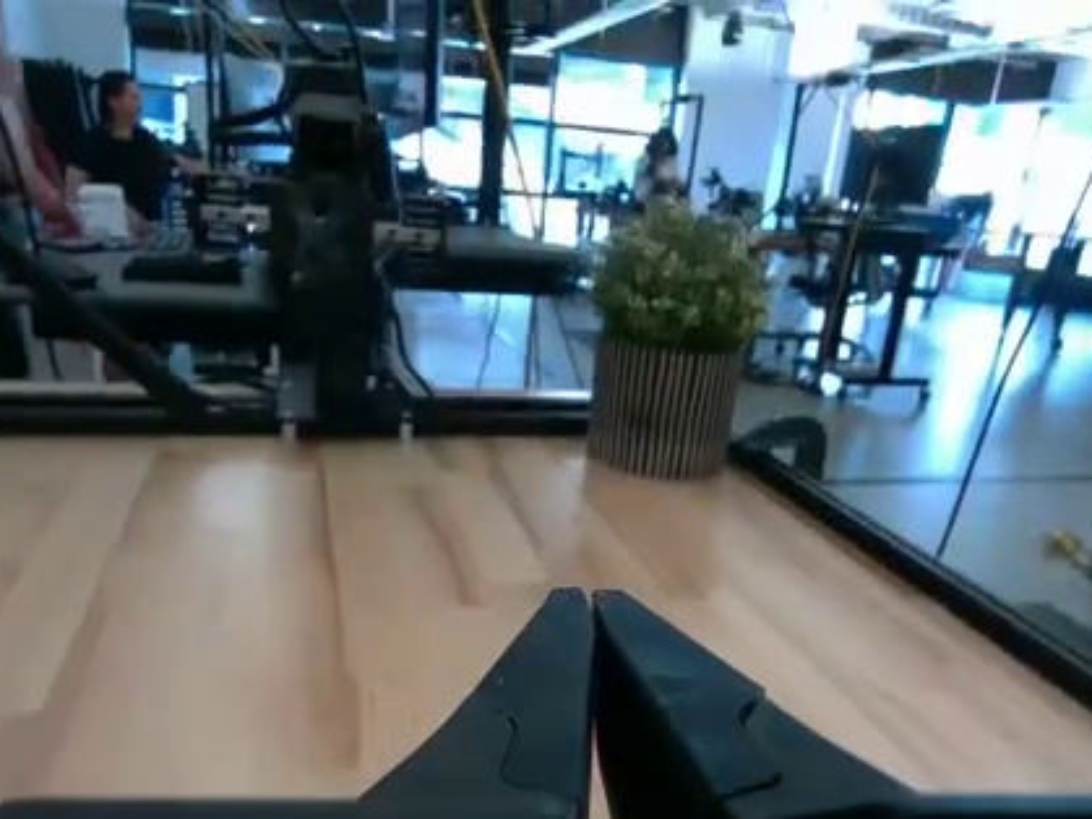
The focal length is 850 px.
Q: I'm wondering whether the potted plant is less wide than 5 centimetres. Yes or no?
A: no
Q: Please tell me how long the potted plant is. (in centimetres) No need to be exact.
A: 24
